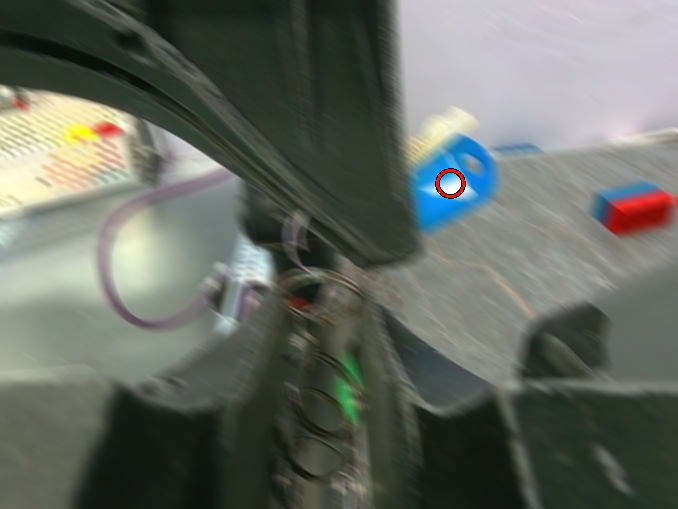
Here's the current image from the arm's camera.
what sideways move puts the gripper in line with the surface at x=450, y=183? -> The off-center distance of the surface at x=450, y=183 from the gripper centerline is 36 millimetres right.
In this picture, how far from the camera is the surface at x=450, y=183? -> Seen from the camera, the surface at x=450, y=183 lies at a depth of 138 millimetres.
